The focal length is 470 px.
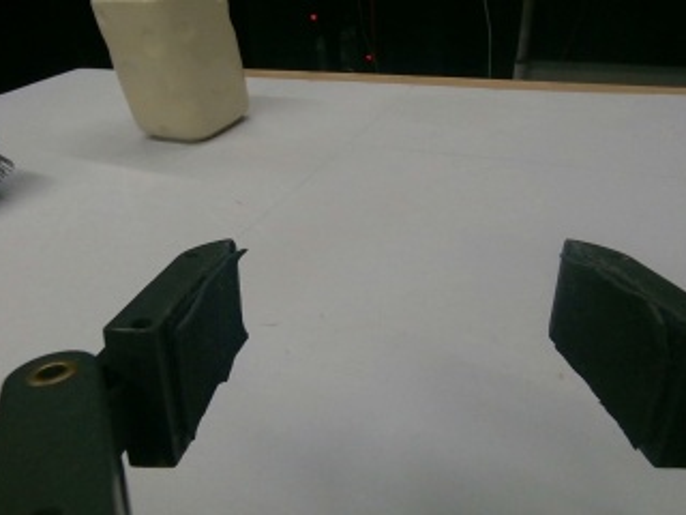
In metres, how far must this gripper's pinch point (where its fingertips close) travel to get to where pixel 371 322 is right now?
0.087

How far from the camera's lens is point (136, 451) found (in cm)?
7.3

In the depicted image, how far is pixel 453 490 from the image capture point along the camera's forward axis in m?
0.137

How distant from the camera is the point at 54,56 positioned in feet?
4.057

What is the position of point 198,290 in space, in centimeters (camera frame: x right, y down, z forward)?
(-2.5, 0.6, 8.1)

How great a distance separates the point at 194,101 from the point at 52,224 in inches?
5.43

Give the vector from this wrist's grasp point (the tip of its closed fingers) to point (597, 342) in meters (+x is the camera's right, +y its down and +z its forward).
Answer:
(0.032, 0.009, -0.031)

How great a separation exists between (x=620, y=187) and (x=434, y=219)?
11.2cm

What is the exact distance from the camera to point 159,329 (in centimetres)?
6.8

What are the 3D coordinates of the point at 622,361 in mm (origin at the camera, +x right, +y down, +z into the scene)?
(46, 17, 75)

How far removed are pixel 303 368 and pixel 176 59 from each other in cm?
27.1

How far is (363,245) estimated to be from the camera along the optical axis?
0.795 ft

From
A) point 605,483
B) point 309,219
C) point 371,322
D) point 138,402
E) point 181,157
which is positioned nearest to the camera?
point 138,402

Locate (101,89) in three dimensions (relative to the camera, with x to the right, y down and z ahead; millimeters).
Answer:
(-289, -203, 568)

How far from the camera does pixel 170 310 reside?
0.238 feet

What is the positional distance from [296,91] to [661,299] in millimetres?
458

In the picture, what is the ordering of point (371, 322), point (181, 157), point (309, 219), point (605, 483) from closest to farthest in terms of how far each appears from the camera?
1. point (605, 483)
2. point (371, 322)
3. point (309, 219)
4. point (181, 157)

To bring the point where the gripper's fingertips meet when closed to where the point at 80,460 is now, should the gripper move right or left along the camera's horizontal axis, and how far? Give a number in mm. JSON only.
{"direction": "left", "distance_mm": 41}

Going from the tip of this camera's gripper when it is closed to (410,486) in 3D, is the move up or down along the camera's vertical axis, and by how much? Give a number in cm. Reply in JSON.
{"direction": "down", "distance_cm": 6.3}

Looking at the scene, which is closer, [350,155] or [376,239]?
[376,239]

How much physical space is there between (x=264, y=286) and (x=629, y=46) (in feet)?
5.213

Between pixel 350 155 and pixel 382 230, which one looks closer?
pixel 382 230

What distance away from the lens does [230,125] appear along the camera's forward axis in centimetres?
41.4

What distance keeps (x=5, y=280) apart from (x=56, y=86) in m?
0.456

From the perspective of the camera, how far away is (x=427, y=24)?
165.4cm

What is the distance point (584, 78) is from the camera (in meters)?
1.476

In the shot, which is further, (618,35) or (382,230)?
(618,35)
